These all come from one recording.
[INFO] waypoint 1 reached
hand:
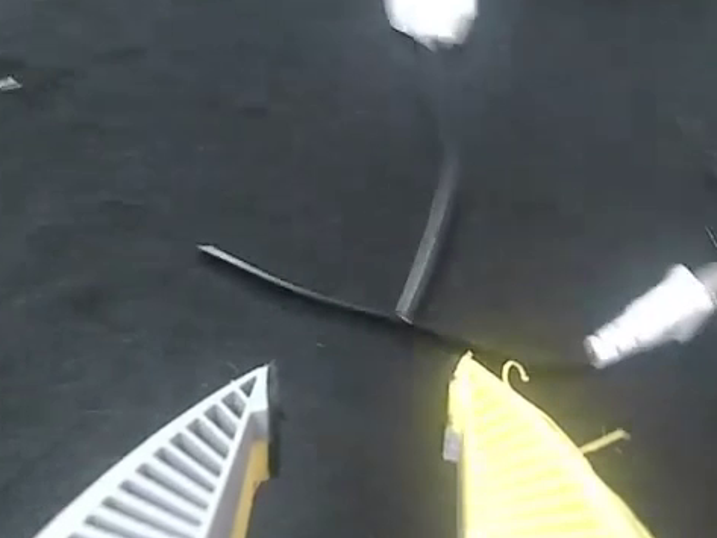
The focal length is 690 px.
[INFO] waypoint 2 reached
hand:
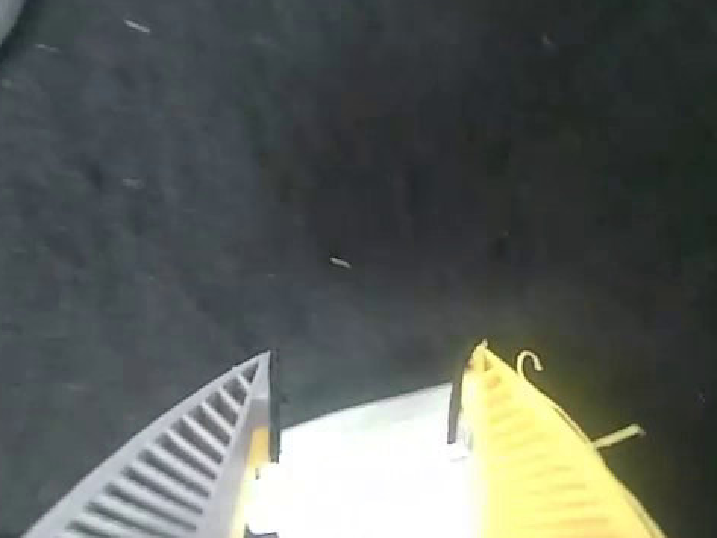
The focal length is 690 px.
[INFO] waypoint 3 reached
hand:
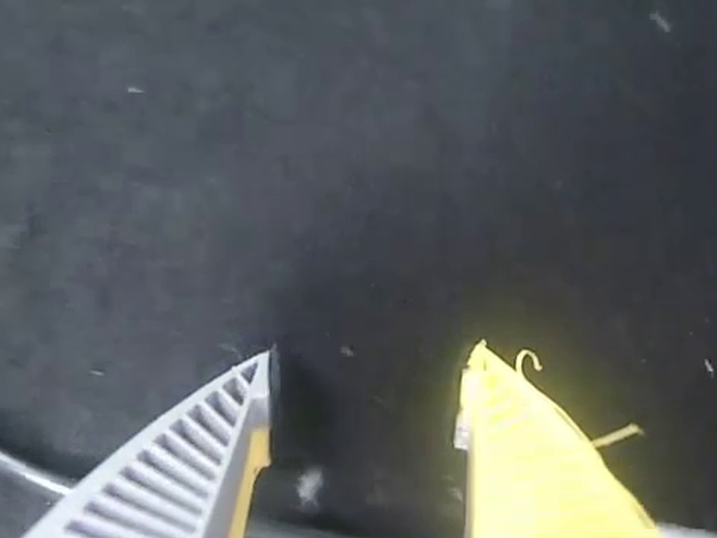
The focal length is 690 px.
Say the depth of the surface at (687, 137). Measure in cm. Around 12.5 centimetres.
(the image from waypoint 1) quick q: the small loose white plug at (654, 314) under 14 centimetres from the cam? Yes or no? no
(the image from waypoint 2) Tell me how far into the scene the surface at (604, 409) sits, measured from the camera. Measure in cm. About 15.7 centimetres from the camera.
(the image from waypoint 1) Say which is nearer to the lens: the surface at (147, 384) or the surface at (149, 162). It's the surface at (147, 384).
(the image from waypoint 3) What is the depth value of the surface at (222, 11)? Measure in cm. The depth is 12.4 centimetres.
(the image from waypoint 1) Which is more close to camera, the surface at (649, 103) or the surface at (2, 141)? The surface at (2, 141), it seems.
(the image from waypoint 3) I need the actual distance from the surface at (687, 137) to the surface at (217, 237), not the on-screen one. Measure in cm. That's roughly 8.7 centimetres.
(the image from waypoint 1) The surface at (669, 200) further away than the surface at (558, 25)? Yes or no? no
